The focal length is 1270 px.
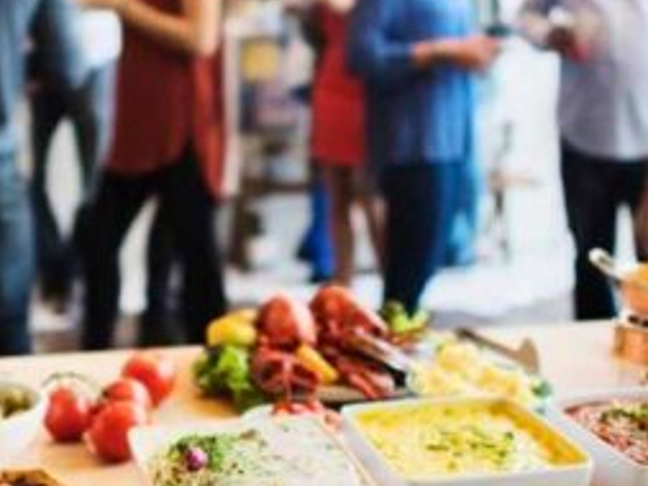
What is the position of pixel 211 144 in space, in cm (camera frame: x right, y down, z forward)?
(-32, -28, 356)

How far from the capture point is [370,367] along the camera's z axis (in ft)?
6.11

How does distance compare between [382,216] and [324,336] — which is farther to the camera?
[382,216]

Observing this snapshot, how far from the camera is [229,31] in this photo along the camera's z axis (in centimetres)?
416

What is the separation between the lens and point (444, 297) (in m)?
5.03

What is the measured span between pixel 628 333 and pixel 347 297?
438mm

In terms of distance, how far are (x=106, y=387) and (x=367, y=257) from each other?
3537 millimetres

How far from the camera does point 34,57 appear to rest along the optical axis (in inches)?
126

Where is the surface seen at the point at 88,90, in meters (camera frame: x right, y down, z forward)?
(-0.80, -0.51, 4.23)

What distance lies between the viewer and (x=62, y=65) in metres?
3.17

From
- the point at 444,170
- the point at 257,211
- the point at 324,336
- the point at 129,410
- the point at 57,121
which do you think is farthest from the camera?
the point at 257,211

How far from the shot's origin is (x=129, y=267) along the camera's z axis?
4.88m

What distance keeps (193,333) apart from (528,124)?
2.19m

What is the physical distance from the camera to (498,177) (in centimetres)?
529

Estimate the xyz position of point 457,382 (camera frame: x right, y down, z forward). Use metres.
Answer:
(0.18, 0.19, 1.78)

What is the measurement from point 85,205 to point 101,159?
0.62ft

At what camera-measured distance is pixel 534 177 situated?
5315 mm

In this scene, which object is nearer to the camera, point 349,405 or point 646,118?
point 349,405

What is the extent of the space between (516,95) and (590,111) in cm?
162

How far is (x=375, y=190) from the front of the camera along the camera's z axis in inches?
163

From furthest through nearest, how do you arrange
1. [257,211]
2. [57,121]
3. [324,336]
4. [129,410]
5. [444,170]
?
[257,211] → [57,121] → [444,170] → [324,336] → [129,410]

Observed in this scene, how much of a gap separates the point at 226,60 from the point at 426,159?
0.79 meters

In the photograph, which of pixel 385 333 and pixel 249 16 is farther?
pixel 249 16
